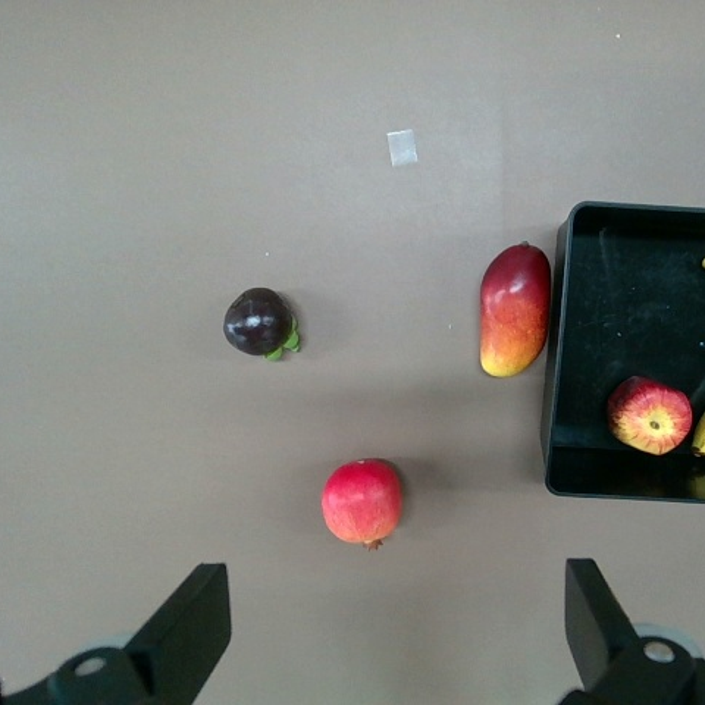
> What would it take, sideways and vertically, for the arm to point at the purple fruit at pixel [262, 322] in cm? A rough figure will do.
left 15 centimetres, up 6 centimetres
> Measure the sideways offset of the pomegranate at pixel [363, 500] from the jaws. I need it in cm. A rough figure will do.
left 6 centimetres
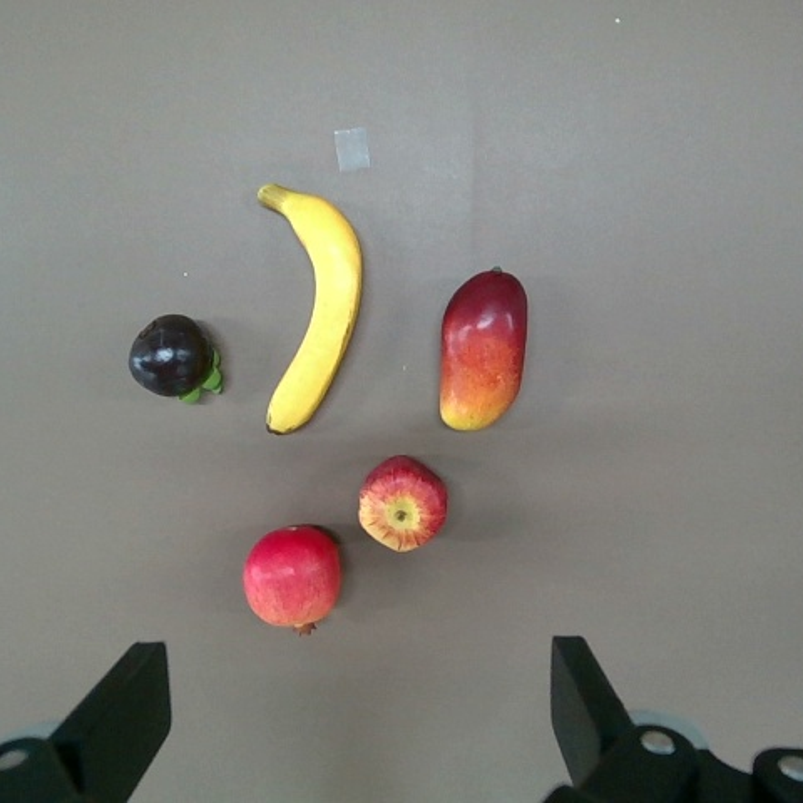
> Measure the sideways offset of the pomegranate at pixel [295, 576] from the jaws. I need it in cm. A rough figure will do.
left 7 centimetres
